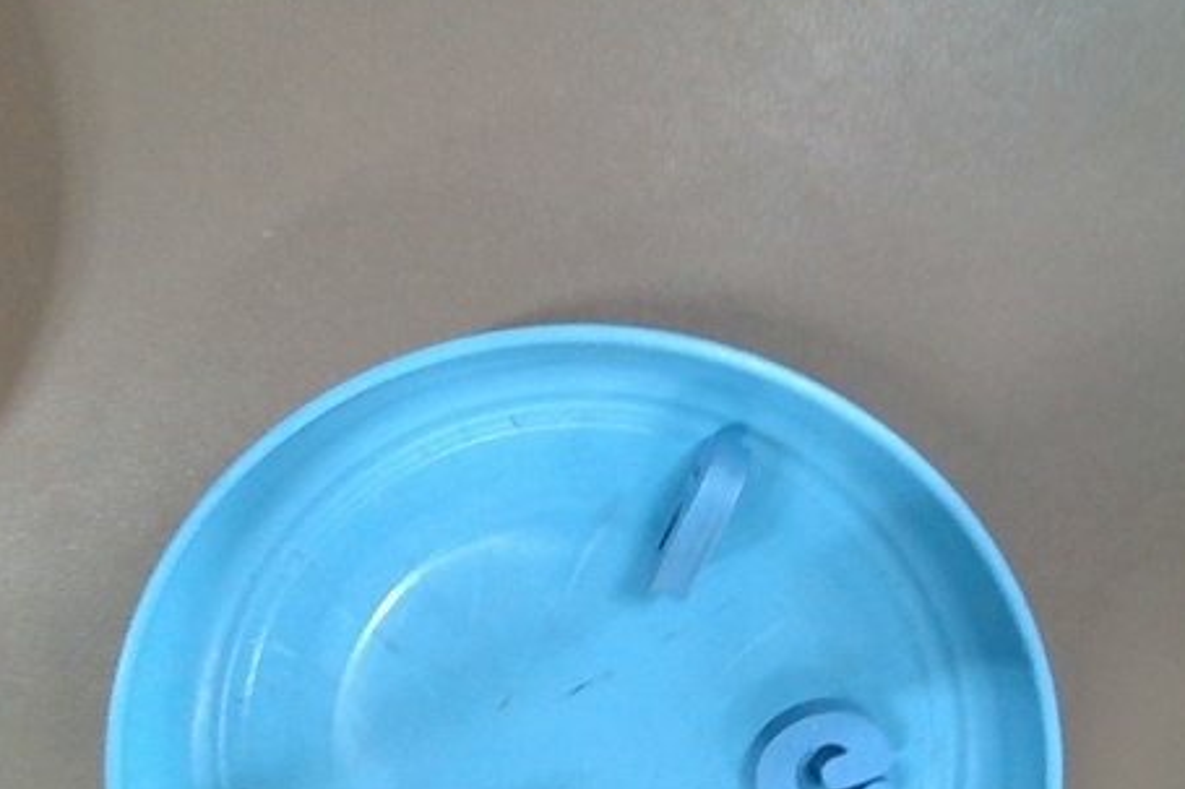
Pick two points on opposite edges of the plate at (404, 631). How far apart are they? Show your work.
Physical size ≈ 18.6 cm
Edges: (120, 662), (1045, 659)
Size in the image = √((1045 − 120)² + (662 − 659)²) = 925 px
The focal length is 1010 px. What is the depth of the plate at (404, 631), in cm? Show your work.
Depth = focal length × physical size ÷ size in the image = 1010 × 18.6 ÷ 925 = 20.3 cm
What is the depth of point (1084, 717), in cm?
23.5
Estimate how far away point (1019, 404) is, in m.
0.22
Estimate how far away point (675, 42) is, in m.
0.21
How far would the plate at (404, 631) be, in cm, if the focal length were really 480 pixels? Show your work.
Depth = focal length × physical size ÷ size in the image = 480 × 18.6 ÷ 925 = 9.7 cm
